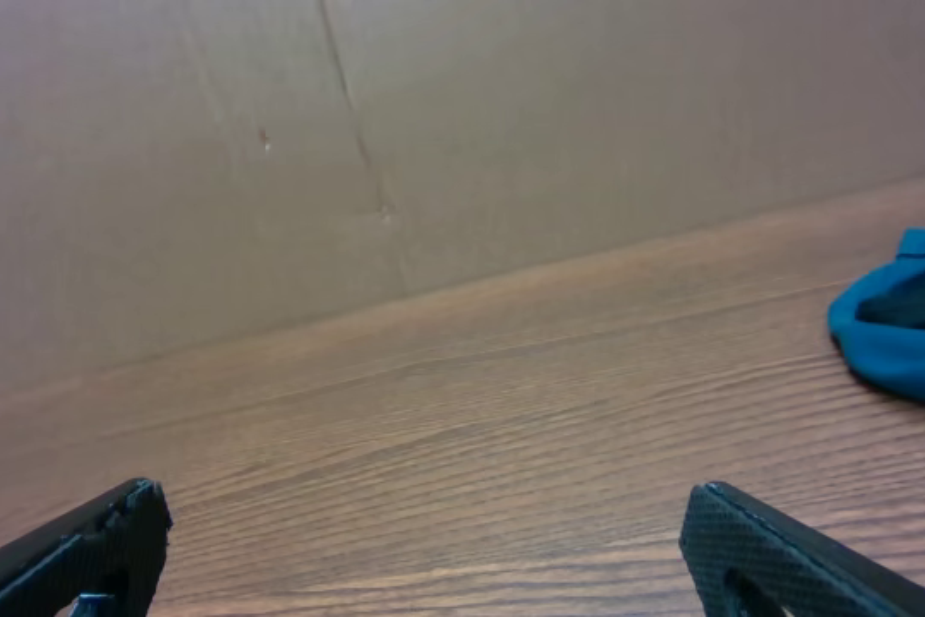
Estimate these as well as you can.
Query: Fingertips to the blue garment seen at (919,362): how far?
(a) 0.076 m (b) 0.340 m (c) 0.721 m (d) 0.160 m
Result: b
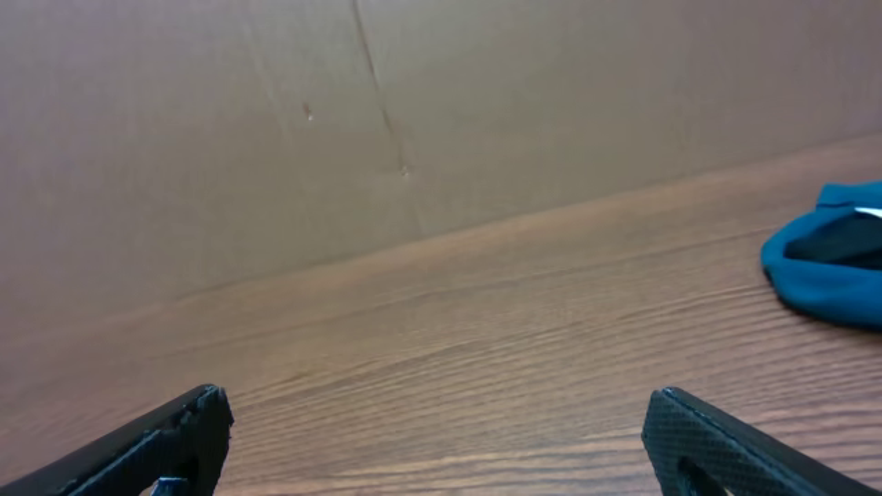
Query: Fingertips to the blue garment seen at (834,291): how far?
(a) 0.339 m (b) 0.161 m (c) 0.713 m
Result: a
